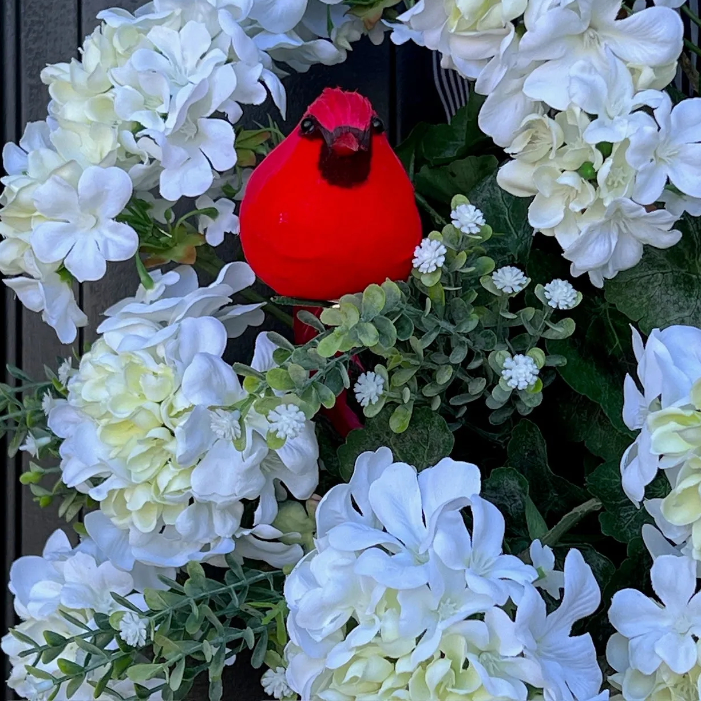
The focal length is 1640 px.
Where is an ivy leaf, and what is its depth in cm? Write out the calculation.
Position in the image: (401, 444)
Opposite edges: (336, 451), (452, 433)
Size in the image = sqrt((452 - 336)^2 + (451 - 433)^2) = 117 px
Real size: about 5.7 cm
Distance = focal length * real size / size in the image = 1640 * 5.7 / 117 = 79.9 cm
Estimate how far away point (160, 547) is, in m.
0.79
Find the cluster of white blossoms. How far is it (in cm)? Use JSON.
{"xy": [127, 137], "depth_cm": 79.4}
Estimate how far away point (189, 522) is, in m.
0.76
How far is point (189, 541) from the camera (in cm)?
77.5
